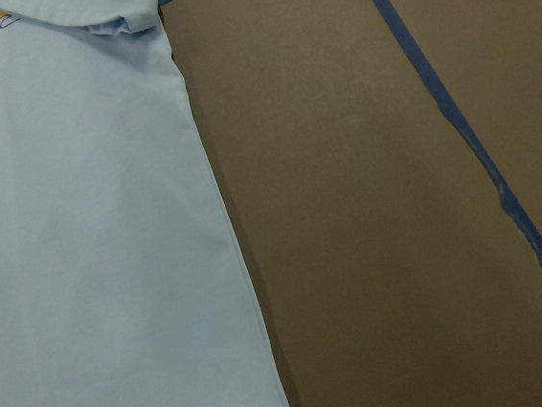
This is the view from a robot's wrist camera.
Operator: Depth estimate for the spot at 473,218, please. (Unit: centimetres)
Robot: about 24.8 cm
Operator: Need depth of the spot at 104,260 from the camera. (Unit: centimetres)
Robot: about 28.7 cm
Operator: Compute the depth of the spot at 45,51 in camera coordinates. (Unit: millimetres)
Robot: about 362 mm
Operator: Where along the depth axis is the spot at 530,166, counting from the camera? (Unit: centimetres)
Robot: about 25.0 cm
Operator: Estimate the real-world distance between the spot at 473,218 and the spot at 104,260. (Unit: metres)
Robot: about 0.225 m
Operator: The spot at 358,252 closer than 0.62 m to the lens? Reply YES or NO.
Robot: YES
